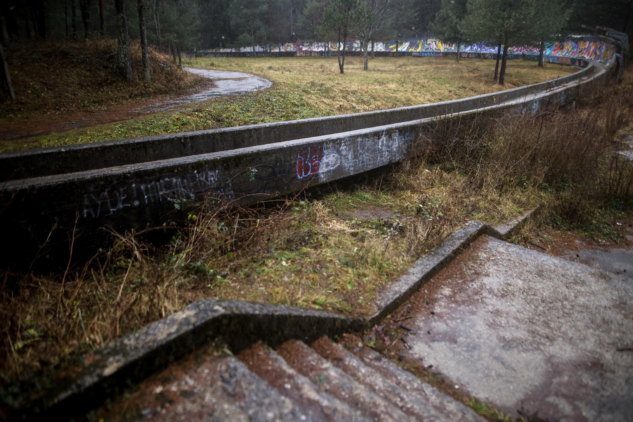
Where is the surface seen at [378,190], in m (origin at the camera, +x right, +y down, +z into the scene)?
(1.23, -0.40, 7.11)

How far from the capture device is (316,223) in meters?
4.91

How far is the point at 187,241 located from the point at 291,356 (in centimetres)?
210

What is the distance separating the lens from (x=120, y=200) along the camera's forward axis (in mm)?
3949

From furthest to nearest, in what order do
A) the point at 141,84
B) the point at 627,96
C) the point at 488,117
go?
1. the point at 627,96
2. the point at 141,84
3. the point at 488,117

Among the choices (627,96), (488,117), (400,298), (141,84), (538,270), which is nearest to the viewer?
(400,298)

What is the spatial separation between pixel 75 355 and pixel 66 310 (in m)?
1.24

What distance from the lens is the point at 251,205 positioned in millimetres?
5316

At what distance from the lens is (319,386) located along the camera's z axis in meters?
2.17

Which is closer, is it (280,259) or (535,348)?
(535,348)

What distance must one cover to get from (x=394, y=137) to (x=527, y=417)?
5.73 metres

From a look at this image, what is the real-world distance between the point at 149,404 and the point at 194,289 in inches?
55.2

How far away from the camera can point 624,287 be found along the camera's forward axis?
158 inches

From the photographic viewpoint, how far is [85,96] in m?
10.6

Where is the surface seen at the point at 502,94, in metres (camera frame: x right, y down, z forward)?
(7.23, -4.52, 13.98)

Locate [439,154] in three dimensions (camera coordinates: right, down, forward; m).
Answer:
(2.77, -1.27, 8.09)

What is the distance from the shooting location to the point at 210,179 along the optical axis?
4703 millimetres

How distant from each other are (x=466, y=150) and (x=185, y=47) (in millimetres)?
29412

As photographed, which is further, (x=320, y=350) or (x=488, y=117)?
(x=488, y=117)

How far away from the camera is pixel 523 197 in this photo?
6.46 m

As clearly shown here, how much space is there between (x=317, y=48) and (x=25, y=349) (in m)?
56.8

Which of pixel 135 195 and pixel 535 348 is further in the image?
pixel 135 195

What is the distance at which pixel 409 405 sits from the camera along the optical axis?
224 centimetres
